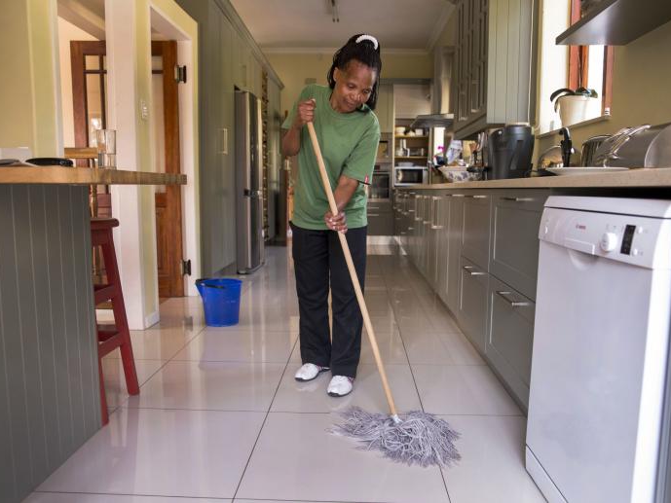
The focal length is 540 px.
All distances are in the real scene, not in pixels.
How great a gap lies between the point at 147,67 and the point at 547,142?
2439mm

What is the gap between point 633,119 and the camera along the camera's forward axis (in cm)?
226

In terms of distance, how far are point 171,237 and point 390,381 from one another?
7.25 feet

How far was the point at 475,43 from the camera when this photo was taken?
4.05m

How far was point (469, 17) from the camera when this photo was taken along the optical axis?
4269mm

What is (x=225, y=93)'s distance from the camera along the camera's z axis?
14.9 ft

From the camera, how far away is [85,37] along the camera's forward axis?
4.96 meters

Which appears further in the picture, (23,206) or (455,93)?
(455,93)

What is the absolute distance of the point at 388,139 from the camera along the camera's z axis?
7843 millimetres

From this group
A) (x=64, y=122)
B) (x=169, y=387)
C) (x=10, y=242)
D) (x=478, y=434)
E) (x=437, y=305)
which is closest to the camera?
(x=10, y=242)

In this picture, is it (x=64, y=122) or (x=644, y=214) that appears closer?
(x=644, y=214)

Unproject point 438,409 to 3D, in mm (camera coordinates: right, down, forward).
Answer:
(388, 592, 2009)

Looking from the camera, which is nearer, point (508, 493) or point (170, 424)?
point (508, 493)

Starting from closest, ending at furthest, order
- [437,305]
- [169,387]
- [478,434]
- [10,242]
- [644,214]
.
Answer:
[644,214]
[10,242]
[478,434]
[169,387]
[437,305]

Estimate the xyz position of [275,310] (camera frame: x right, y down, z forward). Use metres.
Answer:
(-0.40, 0.40, 3.59)

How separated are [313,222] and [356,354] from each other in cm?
58

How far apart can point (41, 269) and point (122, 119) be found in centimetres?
168

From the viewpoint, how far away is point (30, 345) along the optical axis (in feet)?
4.74

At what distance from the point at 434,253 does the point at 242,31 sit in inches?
113

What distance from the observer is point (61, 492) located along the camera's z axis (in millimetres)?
1448

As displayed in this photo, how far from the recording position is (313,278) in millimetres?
2274

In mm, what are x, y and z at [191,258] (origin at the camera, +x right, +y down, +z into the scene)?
(-1057, 50, 3927)

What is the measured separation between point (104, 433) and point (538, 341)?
1411 mm
